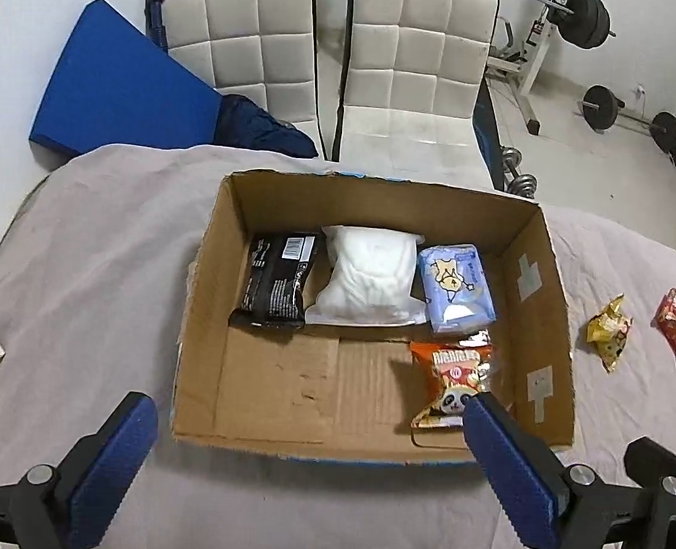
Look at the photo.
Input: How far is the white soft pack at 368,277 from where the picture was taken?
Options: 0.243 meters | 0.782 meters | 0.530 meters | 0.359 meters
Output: 0.359 meters
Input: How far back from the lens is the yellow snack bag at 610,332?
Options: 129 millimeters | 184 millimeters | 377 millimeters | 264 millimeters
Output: 377 millimeters
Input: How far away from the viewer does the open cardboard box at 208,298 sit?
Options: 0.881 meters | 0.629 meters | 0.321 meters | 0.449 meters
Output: 0.321 meters
